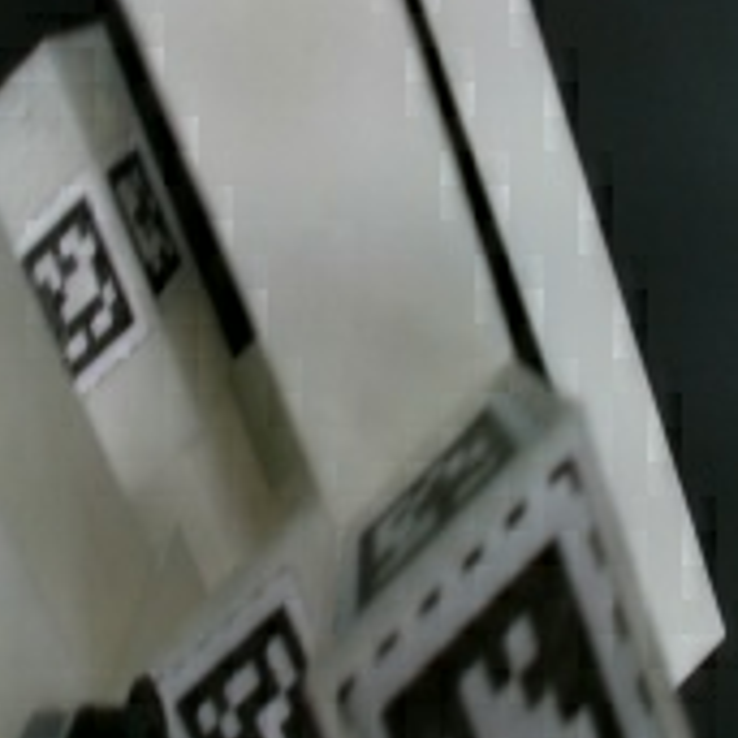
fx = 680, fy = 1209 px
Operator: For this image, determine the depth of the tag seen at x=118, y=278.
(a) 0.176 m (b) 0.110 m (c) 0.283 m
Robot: a
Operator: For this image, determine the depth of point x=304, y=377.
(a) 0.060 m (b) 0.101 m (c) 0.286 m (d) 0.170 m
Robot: b
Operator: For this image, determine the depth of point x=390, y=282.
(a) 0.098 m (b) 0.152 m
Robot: a
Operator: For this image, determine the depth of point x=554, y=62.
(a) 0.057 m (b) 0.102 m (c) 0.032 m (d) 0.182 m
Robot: d
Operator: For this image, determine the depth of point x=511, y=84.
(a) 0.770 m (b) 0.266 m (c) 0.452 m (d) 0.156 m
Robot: d
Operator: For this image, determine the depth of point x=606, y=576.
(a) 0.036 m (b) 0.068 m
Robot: b
